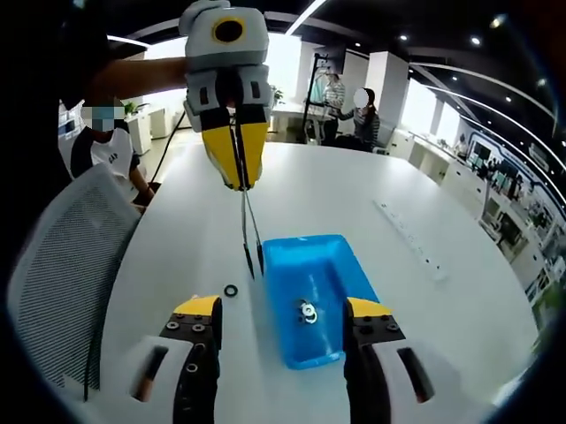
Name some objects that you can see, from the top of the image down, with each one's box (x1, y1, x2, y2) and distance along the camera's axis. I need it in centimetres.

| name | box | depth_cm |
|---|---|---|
| white cabinet | [149, 108, 172, 139] | 292.2 |
| white cabinet | [126, 114, 151, 155] | 213.1 |
| white cabinet | [387, 130, 415, 161] | 266.4 |
| white power strip | [372, 201, 447, 282] | 29.5 |
| blue plastic tray | [263, 235, 379, 369] | 27.7 |
| black rubber ring | [224, 284, 238, 298] | 23.4 |

